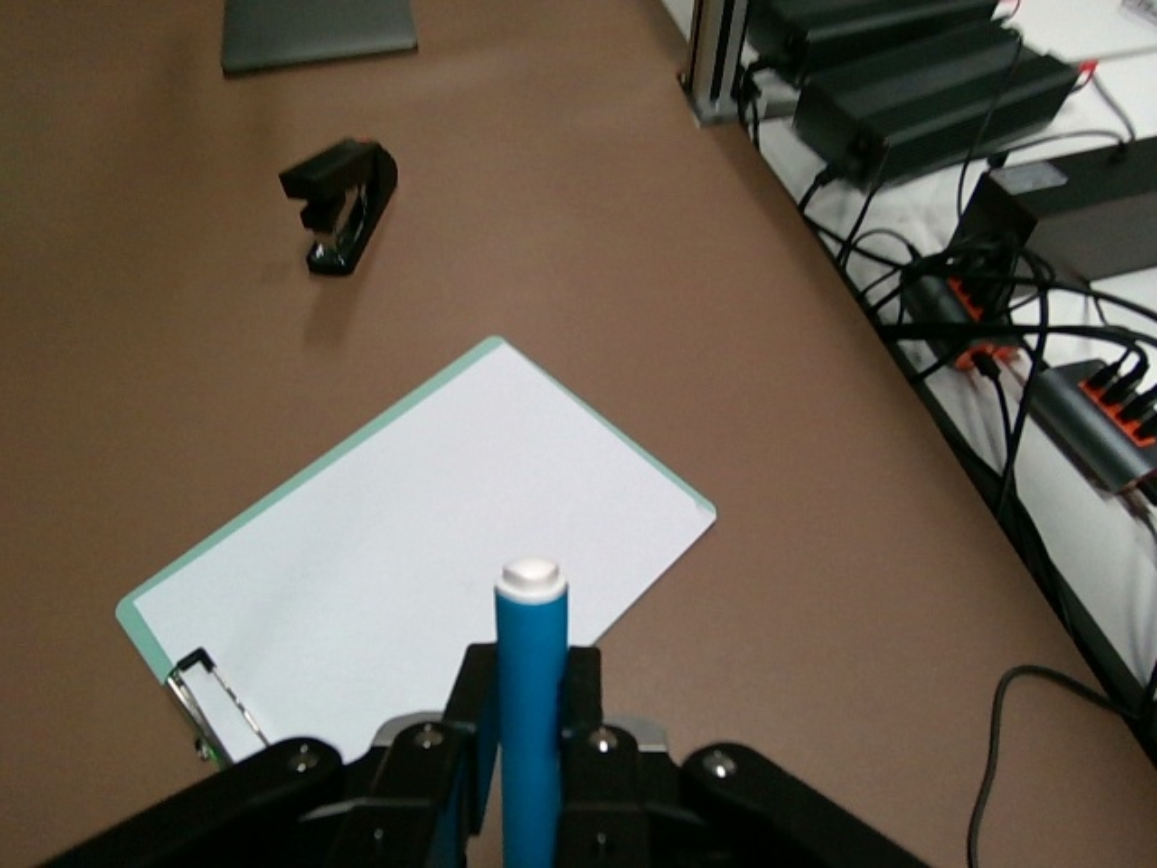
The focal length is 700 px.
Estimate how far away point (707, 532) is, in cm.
44.8
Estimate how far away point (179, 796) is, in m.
0.100
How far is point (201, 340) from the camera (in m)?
0.539
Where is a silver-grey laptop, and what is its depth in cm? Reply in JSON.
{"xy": [266, 35], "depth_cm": 78.0}
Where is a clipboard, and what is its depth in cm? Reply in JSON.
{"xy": [322, 615], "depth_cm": 41.4}
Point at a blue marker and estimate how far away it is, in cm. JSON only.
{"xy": [532, 586], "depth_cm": 14.4}
